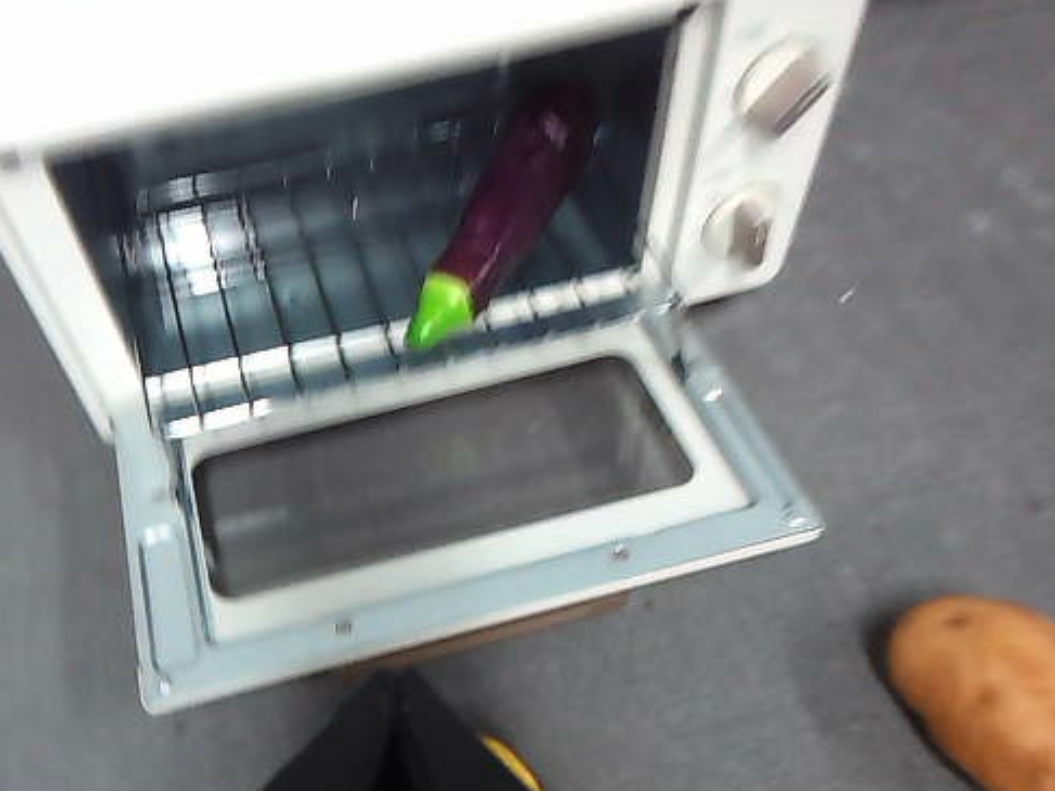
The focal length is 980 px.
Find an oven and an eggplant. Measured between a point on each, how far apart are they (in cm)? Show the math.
Oven: at (219, 183), depth ≈ 56.7 cm
Eggplant: at (538, 161), depth ≈ 47.1 cm
Difference across the image ≈ 17.0 cm
Depth difference = 56.7 - 47.1 = 9.6 cm
Straight-line distance = √(difference across the image² + depth difference²) = √(17.0² + 9.6²) = 19.5 cm
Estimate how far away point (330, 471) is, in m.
0.507
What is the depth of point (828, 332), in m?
0.533
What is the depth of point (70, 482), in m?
0.514
